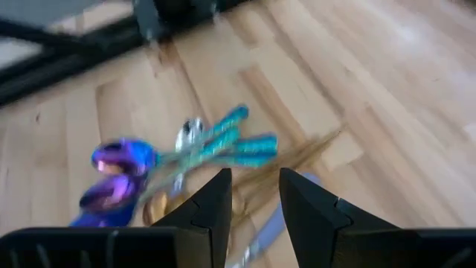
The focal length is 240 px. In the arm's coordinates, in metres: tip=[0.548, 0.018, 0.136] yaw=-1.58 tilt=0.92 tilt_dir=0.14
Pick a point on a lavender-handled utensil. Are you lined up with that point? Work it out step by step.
Lavender-handled utensil: at (273, 228)
Going straight down, the gripper lands at: (275, 230)
Gap right in the picture ≈ -0.002 m
Gap up in the picture ≈ 0.003 m
Picture right, in the arm's axes = (cos(yaw), sin(yaw)) = (cos(-1.58), sin(-1.58)) = (-0.009, -1.000)
Picture up, in the arm's axes = (-sin(yaw), cos(yaw)) = (1.000, -0.009)
Move = gap right × picture right + gap up × picture up = -0.002 × (-0.009, -1.000) + 0.003 × (1.000, -0.009) = (0.003, 0.002) m
New position = tip + move = (0.548, 0.018) + (0.003, 0.002) = (0.551, 0.020) m
Length of the move = √(0.003² + 0.002²) = 0.004 m
Lined up (within 0.02 m)? 0.004 < 0.02, so yes
